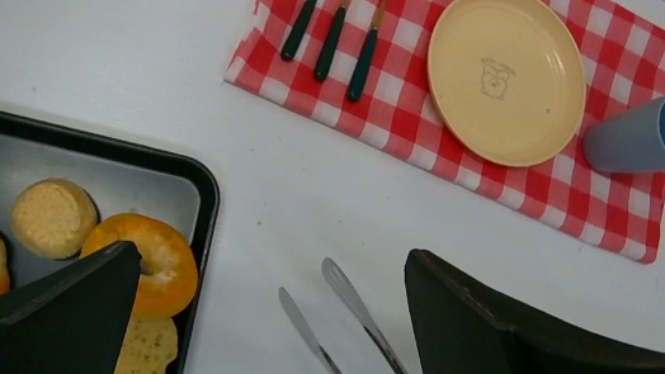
**Question:** narrower than 40 mm, the bread at column 53, row 214?
1) Yes
2) No
**Answer:** 2

**Question:** What's the z-distance of the bread at column 53, row 214 from the camera?
1) 192 mm
2) 93 mm
3) 396 mm
4) 817 mm
**Answer:** 3

**Question:** Give the depth of the plate at column 505, row 62 relative to the camera.
1) 552 mm
2) 1270 mm
3) 837 mm
**Answer:** 1

**Question:** Judging from the image, how far is the bread at column 53, row 214 from the plate at column 505, row 62?
1) 485 mm
2) 279 mm
**Answer:** 1

